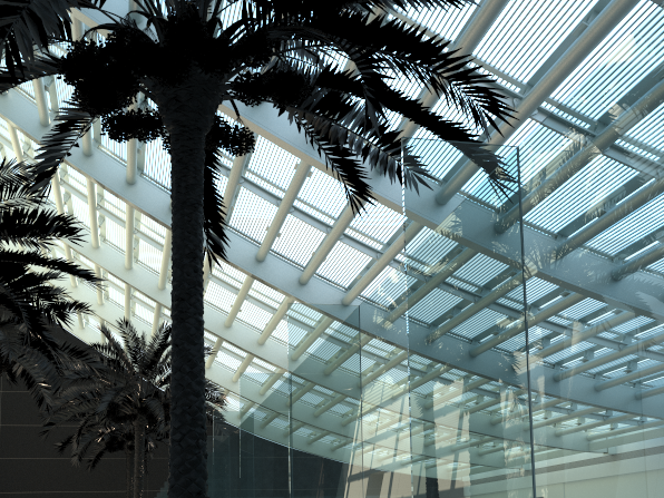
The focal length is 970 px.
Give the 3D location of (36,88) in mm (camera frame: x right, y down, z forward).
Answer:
(-5178, -2749, 17909)

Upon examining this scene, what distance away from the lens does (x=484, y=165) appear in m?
4.11

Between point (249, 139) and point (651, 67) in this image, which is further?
point (249, 139)

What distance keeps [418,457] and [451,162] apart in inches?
48.5

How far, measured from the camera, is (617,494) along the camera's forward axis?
3.10m

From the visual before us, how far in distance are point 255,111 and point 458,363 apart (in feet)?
33.7

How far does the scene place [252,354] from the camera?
25.3m

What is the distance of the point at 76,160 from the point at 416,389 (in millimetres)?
16558

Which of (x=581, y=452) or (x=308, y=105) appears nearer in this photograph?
(x=581, y=452)

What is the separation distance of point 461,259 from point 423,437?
750 millimetres

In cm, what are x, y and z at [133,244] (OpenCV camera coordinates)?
(-465, -6, 2323)

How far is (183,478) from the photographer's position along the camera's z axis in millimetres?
6674

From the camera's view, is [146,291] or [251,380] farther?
[146,291]

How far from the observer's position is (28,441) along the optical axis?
35353mm

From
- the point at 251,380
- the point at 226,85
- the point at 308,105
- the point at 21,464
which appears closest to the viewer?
the point at 226,85

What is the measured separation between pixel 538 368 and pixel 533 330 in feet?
0.54

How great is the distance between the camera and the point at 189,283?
7149 millimetres

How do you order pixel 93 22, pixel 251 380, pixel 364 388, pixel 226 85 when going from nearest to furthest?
pixel 364 388 → pixel 226 85 → pixel 251 380 → pixel 93 22

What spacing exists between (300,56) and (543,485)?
6.16m

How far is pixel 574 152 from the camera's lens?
3626mm

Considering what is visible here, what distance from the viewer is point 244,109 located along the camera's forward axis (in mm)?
13716

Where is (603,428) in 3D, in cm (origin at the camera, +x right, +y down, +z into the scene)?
(93, 61, 323)

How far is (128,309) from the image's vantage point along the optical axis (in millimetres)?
29156
